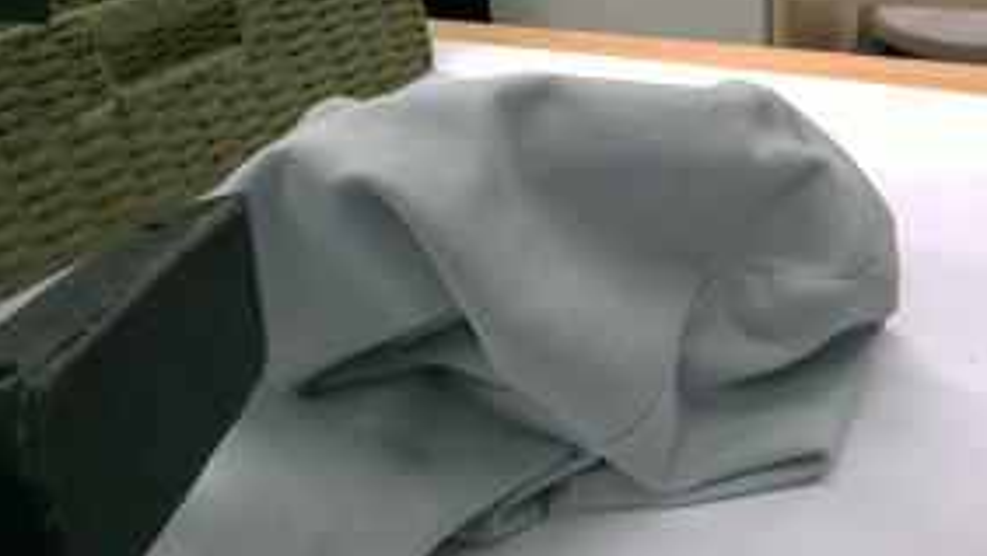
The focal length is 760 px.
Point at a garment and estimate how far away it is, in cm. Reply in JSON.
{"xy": [575, 257], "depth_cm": 22.2}
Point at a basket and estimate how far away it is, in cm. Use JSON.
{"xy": [85, 117], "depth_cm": 39.3}
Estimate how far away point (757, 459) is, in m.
0.229
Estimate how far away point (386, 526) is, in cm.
22.0
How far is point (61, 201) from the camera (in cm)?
38.9
